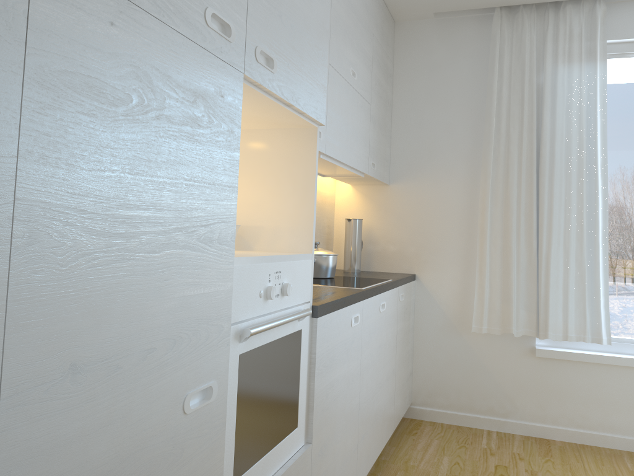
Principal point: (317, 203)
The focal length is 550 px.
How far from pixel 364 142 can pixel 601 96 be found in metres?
1.52

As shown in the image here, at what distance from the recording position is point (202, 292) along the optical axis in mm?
1125

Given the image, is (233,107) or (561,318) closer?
(233,107)

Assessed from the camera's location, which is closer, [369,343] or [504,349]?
[369,343]

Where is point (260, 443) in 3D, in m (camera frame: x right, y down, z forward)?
(-0.15, 0.64, 1.46)

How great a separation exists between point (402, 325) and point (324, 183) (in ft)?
3.48

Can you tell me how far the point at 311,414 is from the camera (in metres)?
1.79

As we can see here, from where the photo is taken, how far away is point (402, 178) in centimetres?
377

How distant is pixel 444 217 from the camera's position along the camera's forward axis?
3.66 m

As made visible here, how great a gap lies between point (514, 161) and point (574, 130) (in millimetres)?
390

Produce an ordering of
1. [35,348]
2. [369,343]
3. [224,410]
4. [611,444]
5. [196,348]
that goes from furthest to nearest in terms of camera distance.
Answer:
[611,444] > [369,343] > [224,410] > [196,348] > [35,348]

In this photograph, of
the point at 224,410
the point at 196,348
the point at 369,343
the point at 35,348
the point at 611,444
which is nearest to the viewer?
the point at 35,348

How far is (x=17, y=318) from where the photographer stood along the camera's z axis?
702mm

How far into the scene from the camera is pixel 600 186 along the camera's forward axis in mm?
3321

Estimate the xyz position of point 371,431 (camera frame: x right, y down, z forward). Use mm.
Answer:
(253, 1064, 2563)

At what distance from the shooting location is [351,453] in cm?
225

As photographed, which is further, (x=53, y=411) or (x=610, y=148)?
(x=610, y=148)

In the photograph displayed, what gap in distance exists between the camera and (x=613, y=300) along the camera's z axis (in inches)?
133

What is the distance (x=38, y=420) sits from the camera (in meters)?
0.74

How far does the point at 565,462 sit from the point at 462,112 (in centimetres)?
217

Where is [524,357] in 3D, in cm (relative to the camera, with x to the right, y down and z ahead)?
(130, 97, 343)

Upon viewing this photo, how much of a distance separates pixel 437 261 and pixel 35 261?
3.17 metres

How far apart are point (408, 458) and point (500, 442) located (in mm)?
668
